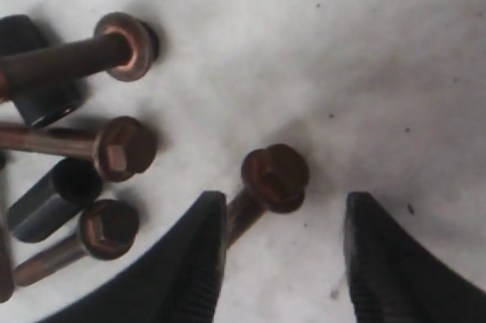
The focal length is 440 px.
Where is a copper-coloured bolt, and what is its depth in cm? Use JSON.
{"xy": [274, 170], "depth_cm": 11.7}
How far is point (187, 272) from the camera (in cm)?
7.7
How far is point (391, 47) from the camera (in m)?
0.108
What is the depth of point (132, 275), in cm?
7.5
